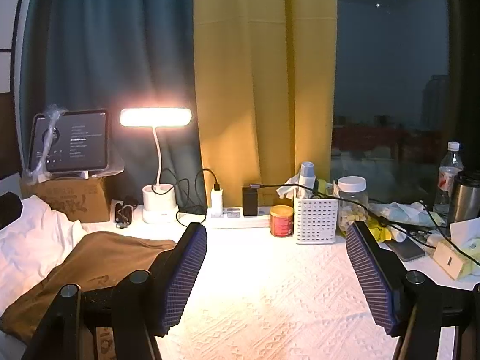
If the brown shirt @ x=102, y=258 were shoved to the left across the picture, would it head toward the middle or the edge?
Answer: the edge
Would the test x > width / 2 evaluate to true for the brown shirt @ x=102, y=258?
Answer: no
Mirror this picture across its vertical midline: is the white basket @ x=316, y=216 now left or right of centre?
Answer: left
